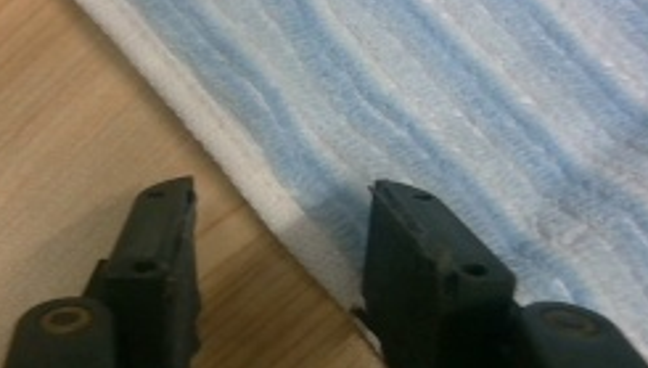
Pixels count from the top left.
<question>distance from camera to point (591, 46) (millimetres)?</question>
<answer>135 millimetres</answer>
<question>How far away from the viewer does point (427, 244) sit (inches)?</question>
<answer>3.2 inches</answer>
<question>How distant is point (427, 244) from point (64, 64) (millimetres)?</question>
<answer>81 millimetres</answer>
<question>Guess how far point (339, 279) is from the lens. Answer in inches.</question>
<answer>4.5 inches</answer>
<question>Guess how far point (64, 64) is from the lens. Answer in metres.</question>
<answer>0.113 metres</answer>
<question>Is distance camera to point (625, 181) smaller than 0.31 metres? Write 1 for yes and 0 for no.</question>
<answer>1</answer>
